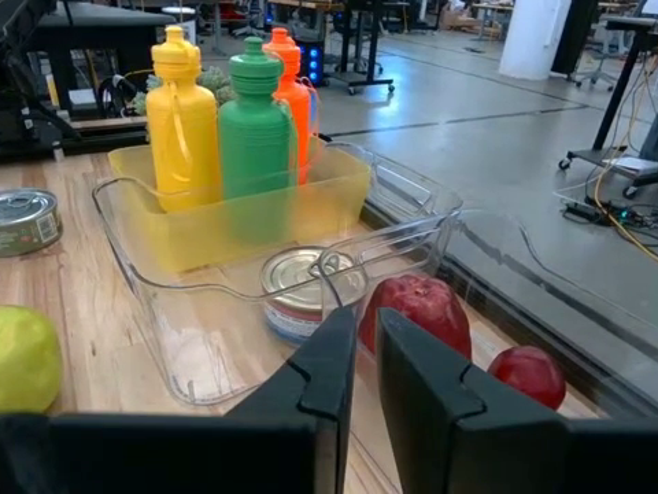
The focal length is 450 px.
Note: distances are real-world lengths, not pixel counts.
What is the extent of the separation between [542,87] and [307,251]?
636.3cm

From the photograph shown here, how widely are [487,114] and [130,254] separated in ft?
15.034

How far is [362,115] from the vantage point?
4.140 metres

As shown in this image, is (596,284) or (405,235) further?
(596,284)

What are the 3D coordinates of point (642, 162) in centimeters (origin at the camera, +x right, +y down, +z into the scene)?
(206.3, -55.6, 294.4)

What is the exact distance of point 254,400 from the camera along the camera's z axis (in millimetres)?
62

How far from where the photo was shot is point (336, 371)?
71 mm

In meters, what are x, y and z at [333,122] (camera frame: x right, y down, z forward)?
(0.039, -1.078, 3.880)

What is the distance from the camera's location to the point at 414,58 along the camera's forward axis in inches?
253.37

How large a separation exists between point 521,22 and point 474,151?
137.67 inches

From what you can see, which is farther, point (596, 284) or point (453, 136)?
point (453, 136)

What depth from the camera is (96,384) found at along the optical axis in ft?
1.007

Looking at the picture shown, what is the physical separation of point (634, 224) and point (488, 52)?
5372 mm

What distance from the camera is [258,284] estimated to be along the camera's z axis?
1.376 ft

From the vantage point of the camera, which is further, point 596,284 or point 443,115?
point 443,115

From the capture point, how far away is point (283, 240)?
0.475m

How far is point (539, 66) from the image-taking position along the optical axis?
5971mm
